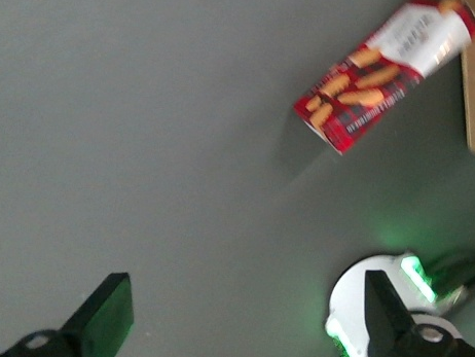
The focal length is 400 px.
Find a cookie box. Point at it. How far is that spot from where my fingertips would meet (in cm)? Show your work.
Where the fingertips would meet: pixel (244, 275), depth ≈ 16.3 cm
Cookie box: pixel (386, 79), depth ≈ 43.8 cm
Forward = object depth - fingertip depth = 43.8 - 16.3 = 27.5 cm
Right of the fingertips ≈ 13.5 cm
Down from the fingertips ≈ -12.7 cm
Total distance = sqrt(forward^2 + right^2 + down^2) = sqrt(27.5^2 + 13.5^2 + (-12.7)^2) = 33.2 cm
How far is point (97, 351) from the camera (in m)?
0.119
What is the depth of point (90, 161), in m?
0.476
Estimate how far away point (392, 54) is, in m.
0.460
